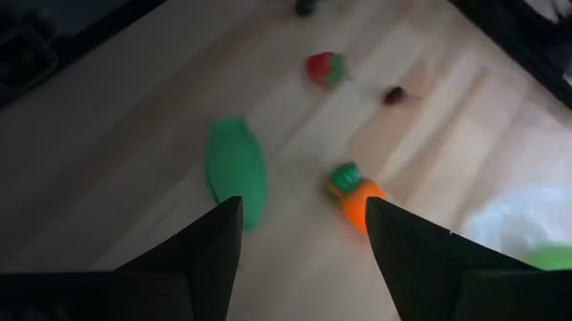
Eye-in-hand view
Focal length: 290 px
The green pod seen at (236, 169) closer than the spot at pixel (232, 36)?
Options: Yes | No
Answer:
Yes
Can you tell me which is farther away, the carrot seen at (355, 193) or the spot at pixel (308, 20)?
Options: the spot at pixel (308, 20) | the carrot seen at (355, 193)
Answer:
the spot at pixel (308, 20)
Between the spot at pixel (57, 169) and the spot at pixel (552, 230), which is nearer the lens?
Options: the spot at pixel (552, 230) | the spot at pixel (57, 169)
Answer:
the spot at pixel (57, 169)
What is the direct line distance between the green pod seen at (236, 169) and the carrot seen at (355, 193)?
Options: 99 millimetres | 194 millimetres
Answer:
99 millimetres
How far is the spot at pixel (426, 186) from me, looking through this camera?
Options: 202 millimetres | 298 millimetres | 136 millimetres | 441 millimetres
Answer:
298 millimetres
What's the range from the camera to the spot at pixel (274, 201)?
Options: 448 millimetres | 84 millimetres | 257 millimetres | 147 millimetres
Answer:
257 millimetres
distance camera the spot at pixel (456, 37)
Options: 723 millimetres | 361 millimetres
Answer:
361 millimetres
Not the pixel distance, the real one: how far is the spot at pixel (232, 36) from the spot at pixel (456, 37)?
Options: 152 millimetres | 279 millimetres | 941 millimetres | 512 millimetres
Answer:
279 millimetres
